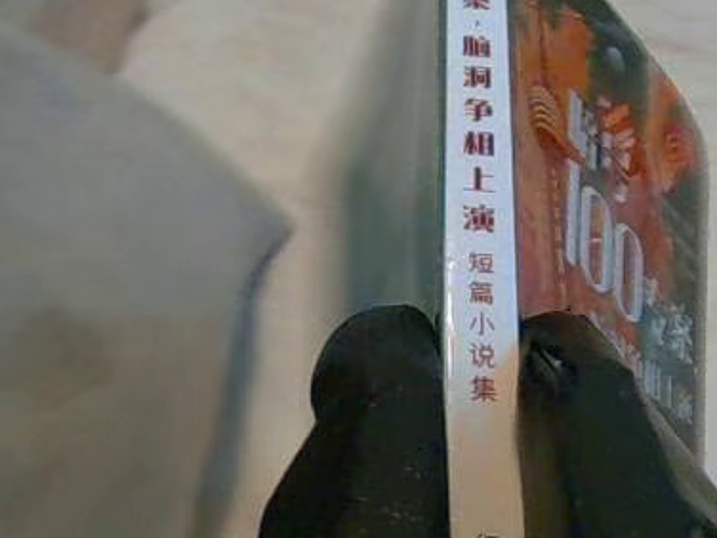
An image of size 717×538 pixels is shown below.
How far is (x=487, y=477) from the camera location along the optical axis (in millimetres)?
84

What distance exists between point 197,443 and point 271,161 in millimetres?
296

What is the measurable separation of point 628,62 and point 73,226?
0.204 metres

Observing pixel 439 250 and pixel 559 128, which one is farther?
pixel 559 128

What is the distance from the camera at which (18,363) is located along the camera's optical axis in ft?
0.767

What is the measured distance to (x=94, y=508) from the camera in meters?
0.230

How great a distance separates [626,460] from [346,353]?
34 millimetres

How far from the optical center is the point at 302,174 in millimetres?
532

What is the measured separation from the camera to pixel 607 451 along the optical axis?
0.069m

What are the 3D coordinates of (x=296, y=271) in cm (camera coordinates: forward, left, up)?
(45.5, 3.6, -0.2)

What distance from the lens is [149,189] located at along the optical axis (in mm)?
344

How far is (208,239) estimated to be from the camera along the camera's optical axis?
370mm

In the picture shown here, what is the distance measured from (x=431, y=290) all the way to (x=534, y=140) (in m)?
0.047

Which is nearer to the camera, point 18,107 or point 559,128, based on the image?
point 559,128

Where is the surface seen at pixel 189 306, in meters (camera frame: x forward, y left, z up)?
(0.325, 0.069, -0.016)

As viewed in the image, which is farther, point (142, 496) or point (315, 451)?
point (142, 496)

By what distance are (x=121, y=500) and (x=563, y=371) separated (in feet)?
0.638

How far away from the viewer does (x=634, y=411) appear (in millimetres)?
75

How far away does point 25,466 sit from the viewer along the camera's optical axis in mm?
218

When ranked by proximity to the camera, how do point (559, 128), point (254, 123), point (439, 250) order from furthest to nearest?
point (254, 123), point (559, 128), point (439, 250)

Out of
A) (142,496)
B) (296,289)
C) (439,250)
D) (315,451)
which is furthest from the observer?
(296,289)

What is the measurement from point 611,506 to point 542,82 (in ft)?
0.301

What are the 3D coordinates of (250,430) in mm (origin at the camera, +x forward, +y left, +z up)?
(370, 51, -76)
